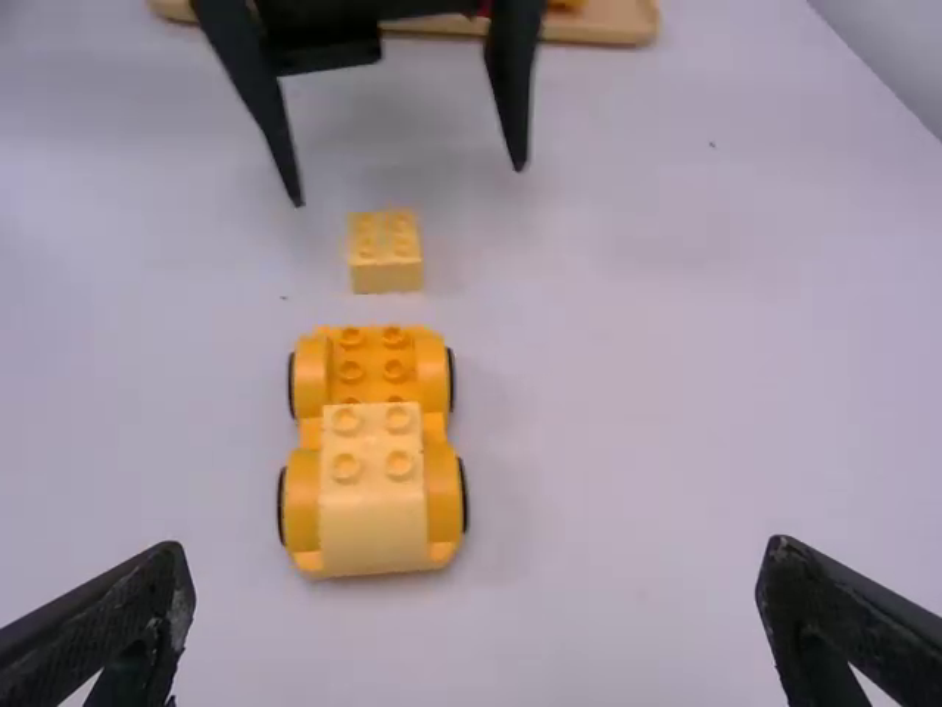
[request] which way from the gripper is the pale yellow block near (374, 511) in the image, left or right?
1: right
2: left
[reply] 2
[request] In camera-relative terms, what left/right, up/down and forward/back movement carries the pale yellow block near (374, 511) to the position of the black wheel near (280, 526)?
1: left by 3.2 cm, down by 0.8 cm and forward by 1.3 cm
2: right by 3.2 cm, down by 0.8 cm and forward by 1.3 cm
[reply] 1
